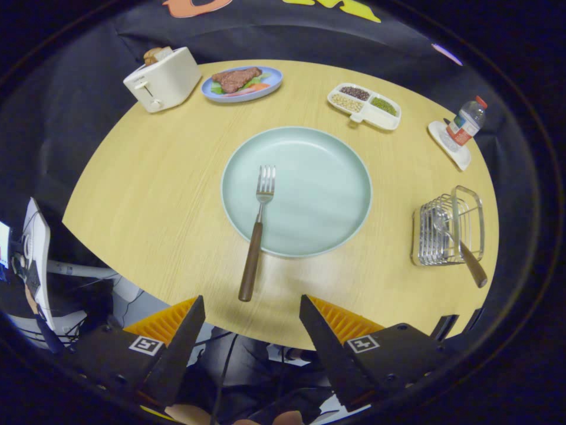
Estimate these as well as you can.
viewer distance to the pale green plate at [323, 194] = 26.1 cm
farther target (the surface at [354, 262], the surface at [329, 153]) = The surface at [329, 153]
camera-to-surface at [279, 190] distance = 26.4 cm
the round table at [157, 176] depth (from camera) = 27.7 cm
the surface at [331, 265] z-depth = 23.3 cm
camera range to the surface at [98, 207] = 25.3 cm
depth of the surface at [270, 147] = 28.3 cm
